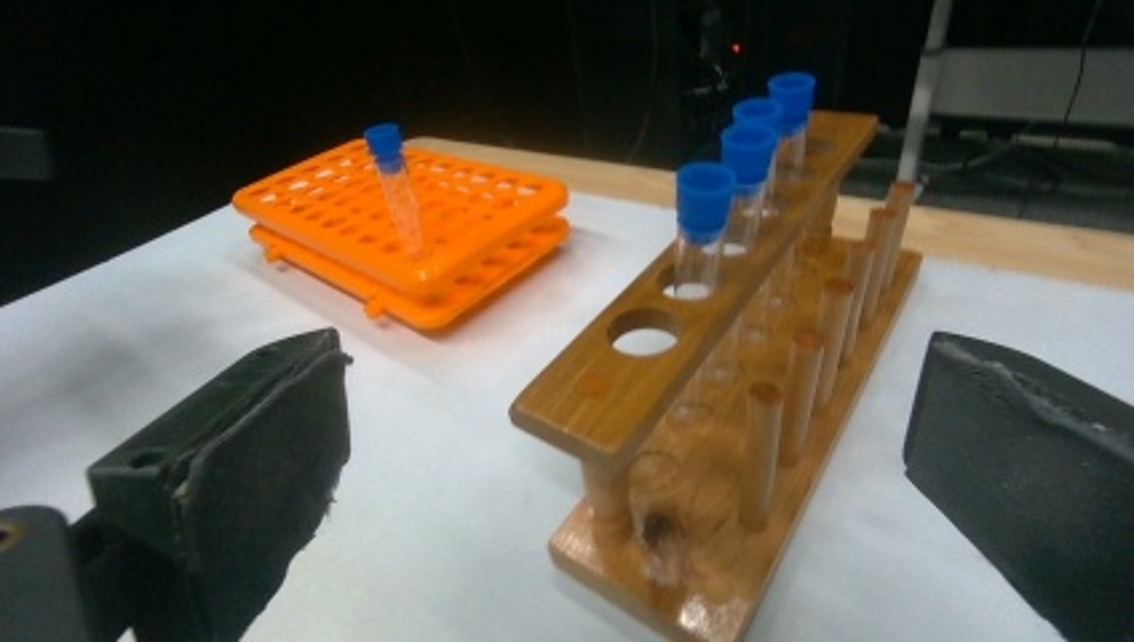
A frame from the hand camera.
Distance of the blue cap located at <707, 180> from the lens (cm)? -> Looks like 16.7cm.
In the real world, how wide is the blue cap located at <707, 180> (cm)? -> roughly 1.4cm
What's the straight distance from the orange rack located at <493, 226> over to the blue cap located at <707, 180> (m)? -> That's roughly 0.184m.
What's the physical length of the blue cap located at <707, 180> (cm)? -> I'd say 2.2cm.
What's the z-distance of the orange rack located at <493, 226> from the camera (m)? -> 0.331m from the camera.
